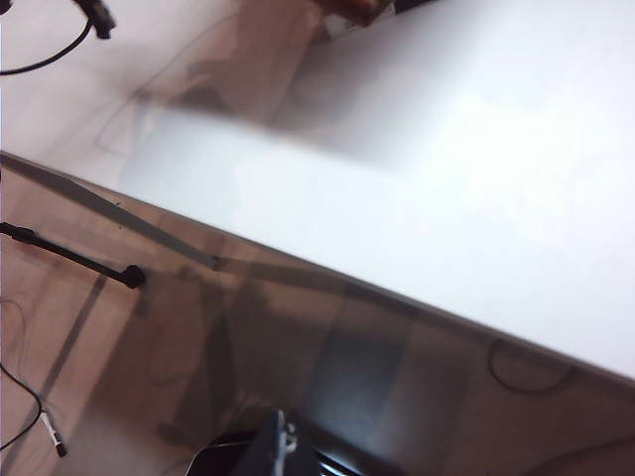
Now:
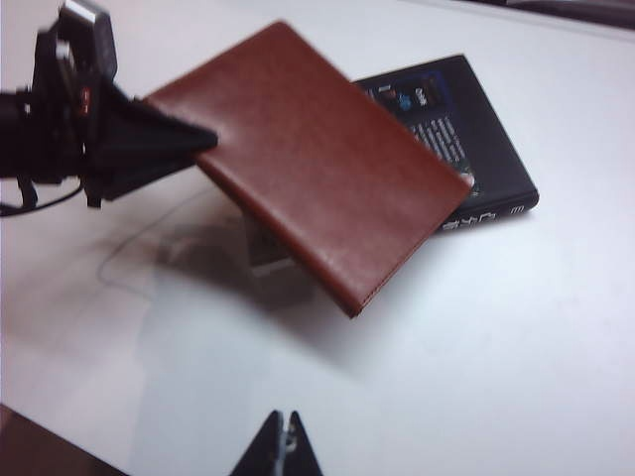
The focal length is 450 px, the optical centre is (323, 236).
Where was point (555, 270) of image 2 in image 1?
out of view
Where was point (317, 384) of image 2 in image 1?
[402, 128]
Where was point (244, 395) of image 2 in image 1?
[325, 148]
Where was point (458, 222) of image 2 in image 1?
out of view
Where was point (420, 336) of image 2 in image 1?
[524, 63]
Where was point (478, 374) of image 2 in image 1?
[600, 89]
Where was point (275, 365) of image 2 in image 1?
[356, 117]
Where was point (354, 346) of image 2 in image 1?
[444, 86]
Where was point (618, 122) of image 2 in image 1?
out of view
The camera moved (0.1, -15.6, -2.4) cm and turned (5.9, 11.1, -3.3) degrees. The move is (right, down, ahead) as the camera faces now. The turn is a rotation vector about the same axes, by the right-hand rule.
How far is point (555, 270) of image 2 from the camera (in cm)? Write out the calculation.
Match in image 1: out of view, so can't triangulate
Depth ≈ 36.9 cm
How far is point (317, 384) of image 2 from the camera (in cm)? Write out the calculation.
Match in image 1: (402, 128)
Lens distortion: small
Without the rotation = (402, 128) rotated by (-5.9, -11.1, 3.3) degrees = (318, 179)
Parallax in y = 179 − 384 = -205 px
Pixels from centre = 179 − 236 = -57 px
Depth = (focal length × move down − pixels from centre × move ahead) / parallax = (450 × (-15.6) − (-57) × (-2.4)) / (-205) = (-7020 − 136.8) / (-205) = -7156.8 / (-205) = 34.9 cm
